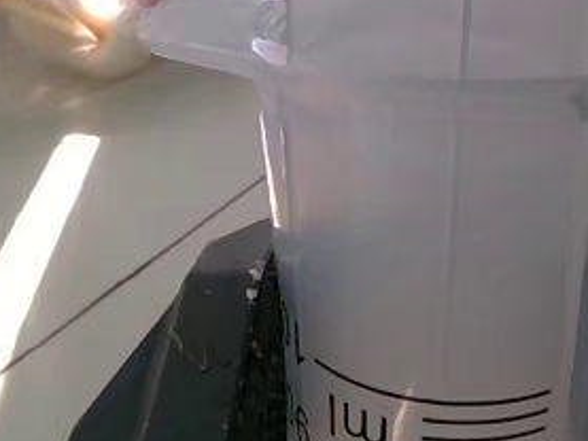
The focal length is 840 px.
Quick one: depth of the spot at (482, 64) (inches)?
2.7 inches
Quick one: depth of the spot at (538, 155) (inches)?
2.7 inches
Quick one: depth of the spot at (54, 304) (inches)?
13.4 inches
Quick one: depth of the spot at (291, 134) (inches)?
3.0 inches
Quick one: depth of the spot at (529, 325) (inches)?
3.0 inches
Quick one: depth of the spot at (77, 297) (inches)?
13.5 inches
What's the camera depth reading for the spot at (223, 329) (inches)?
3.0 inches
